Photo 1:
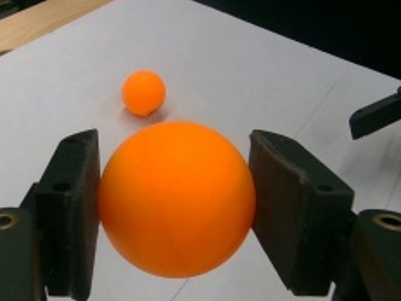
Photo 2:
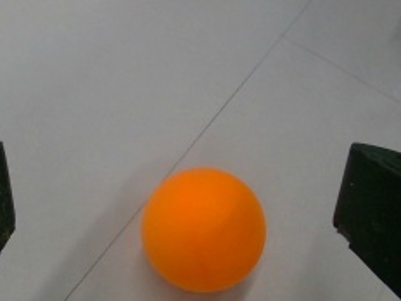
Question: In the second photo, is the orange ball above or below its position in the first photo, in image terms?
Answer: below

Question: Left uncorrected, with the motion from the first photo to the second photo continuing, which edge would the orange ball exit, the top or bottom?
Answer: bottom

